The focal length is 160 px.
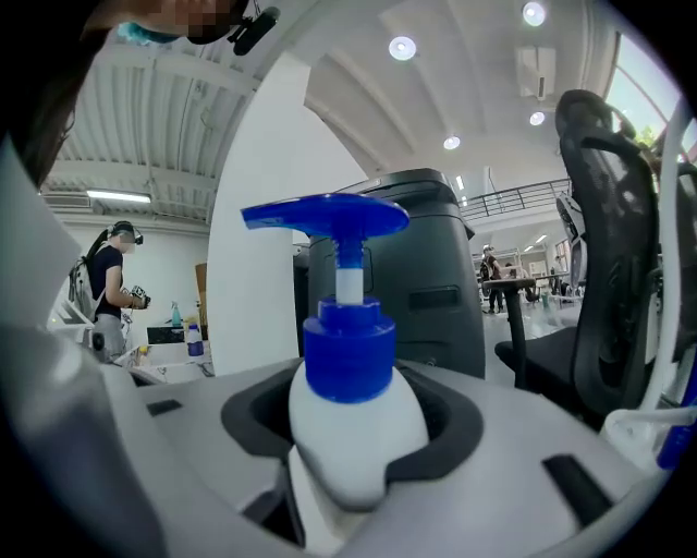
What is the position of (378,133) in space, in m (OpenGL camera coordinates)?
(0.865, 4.551, -4.182)

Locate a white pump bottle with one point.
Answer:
[354, 420]

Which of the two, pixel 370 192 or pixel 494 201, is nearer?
pixel 370 192

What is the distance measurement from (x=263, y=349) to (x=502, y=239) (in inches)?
242.95

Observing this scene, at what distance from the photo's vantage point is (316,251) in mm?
549

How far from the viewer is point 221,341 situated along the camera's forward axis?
0.33 metres

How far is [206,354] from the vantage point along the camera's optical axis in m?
0.56

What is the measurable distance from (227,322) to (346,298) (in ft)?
1.41

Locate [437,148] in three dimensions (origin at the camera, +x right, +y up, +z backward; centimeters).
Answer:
(273.3, 407.9, -406.7)

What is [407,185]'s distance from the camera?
37.3 cm

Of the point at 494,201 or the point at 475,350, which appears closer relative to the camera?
the point at 475,350

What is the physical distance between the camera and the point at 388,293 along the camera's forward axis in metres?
0.41

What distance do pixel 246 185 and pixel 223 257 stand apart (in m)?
0.23

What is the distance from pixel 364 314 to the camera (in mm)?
71

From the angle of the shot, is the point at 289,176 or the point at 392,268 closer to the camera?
the point at 392,268

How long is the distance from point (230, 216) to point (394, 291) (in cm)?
48.8

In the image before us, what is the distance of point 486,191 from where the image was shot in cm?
419.1

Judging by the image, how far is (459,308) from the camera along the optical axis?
35.2 centimetres
